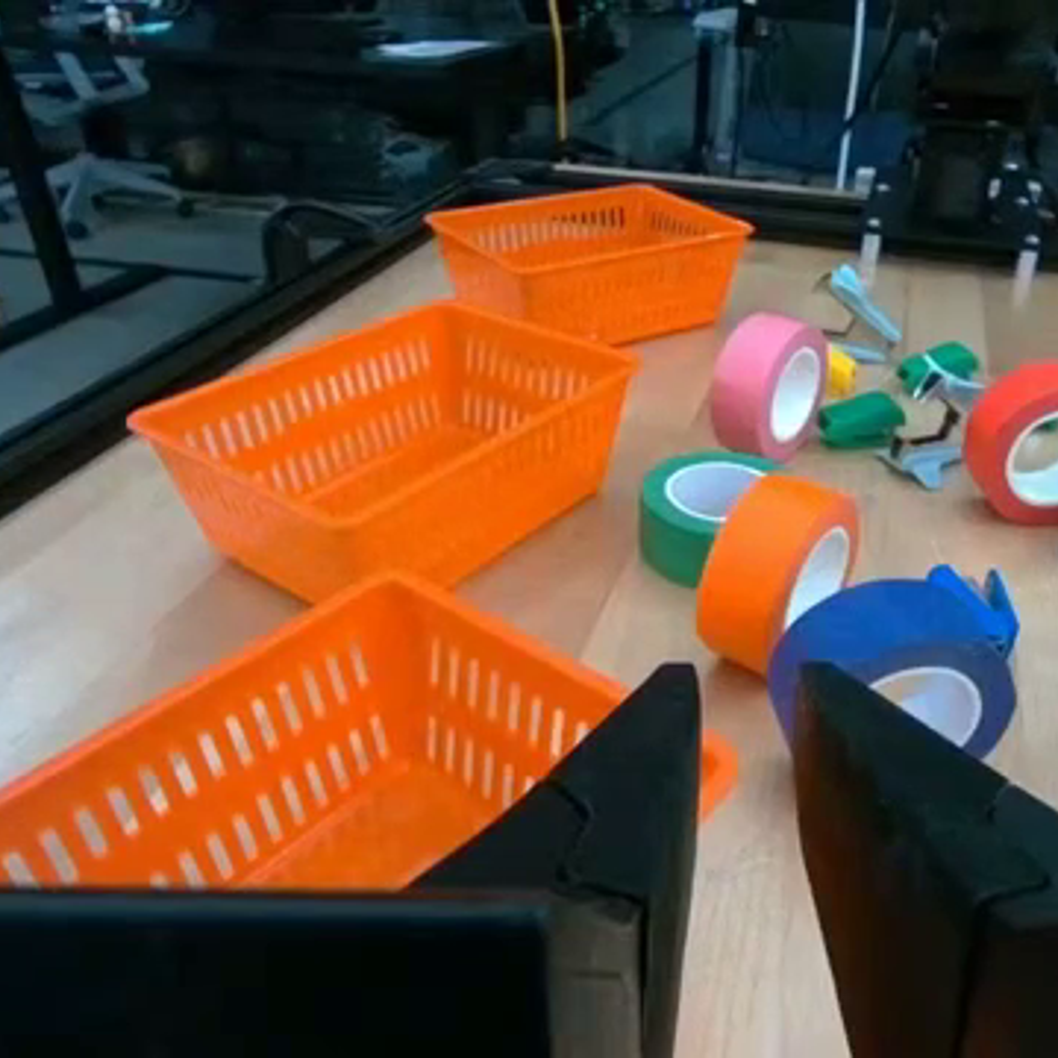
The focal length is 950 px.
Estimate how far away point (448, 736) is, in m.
0.254
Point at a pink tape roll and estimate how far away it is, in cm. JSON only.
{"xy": [771, 365], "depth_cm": 38.9}
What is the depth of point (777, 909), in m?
0.235
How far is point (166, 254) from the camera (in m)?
3.187
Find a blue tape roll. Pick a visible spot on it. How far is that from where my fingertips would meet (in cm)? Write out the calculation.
Where the fingertips would meet: pixel (740, 704), depth: about 11.0 cm
Blue tape roll: pixel (894, 630), depth: about 23.5 cm
Ahead = object depth - fingertip depth = 23.5 - 11.0 = 12.5 cm
Right of the fingertips: about 5.0 cm
Down from the fingertips: about 0.4 cm
Straight-line distance = sqrt(ahead^2 + right^2 + down^2) = sqrt(12.5^2 + 5.0^2 + 0.4^2) = 13.5 cm
